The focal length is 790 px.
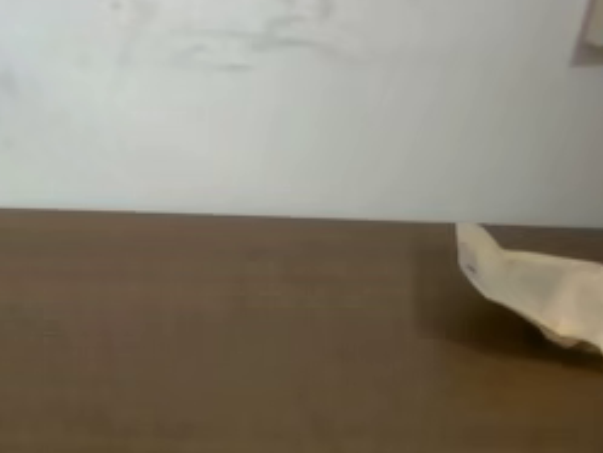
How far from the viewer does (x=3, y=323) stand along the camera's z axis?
445 millimetres

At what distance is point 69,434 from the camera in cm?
36.2

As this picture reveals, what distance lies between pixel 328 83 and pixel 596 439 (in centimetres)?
31.0

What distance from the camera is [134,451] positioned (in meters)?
0.36

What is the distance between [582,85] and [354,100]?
166 mm

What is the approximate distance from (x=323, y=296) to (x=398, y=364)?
82 mm

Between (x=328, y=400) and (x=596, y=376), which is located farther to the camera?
(x=596, y=376)

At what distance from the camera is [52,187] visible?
1.982 feet

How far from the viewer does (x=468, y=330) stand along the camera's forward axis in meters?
0.51

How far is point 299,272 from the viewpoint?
55.9cm

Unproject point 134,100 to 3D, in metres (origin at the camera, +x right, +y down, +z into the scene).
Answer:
(-0.125, -0.094, 0.589)

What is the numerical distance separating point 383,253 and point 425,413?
196mm

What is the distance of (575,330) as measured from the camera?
1.587 ft

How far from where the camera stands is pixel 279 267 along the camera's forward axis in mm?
563

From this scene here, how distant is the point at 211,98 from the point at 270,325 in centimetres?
19.9

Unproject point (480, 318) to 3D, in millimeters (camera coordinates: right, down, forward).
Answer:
(111, 60, 533)

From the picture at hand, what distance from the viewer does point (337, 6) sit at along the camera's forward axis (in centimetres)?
58.9

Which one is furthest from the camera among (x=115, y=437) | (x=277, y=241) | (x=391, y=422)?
(x=277, y=241)

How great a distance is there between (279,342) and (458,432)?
113 millimetres

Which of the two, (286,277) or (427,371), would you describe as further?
(286,277)

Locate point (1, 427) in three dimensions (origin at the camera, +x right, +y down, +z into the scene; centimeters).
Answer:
(-14.6, 9.8, 35.9)

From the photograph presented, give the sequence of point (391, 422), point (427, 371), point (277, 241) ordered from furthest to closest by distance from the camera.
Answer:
point (277, 241) → point (427, 371) → point (391, 422)
